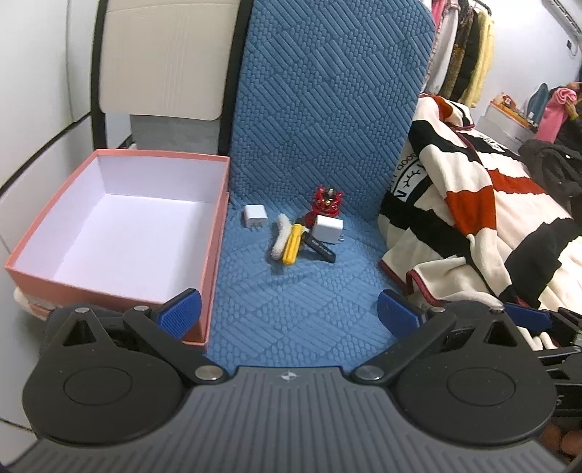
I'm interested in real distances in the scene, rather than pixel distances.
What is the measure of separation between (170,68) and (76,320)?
0.52m

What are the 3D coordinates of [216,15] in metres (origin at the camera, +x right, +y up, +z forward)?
(-0.129, 0.383, 0.364)

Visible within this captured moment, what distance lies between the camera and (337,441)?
0.04m

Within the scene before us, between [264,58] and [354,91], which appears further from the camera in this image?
[354,91]

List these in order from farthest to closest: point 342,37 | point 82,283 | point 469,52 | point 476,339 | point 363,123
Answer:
1. point 469,52
2. point 363,123
3. point 342,37
4. point 82,283
5. point 476,339

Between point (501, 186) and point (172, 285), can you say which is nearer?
point (172, 285)

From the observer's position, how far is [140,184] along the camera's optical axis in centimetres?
53.2

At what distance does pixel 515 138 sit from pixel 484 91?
499 millimetres

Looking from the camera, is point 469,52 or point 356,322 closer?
point 356,322

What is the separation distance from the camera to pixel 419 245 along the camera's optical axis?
0.46m

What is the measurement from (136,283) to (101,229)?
0.17m

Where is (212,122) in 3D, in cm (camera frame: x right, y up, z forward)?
(-14.9, 21.0, 49.6)

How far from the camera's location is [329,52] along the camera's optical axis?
41.8cm

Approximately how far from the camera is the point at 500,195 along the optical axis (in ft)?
1.31

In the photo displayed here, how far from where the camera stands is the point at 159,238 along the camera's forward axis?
0.48 meters

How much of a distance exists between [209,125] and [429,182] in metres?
0.47

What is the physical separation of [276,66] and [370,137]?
237 millimetres

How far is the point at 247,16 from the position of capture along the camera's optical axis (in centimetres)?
36.6

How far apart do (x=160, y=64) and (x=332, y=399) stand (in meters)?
0.57

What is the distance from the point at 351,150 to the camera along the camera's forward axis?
54.2 centimetres

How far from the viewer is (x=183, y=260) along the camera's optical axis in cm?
45.5

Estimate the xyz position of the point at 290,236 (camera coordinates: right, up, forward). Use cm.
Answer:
(0.4, -1.3, 49.6)

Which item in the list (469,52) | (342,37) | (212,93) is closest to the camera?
(342,37)
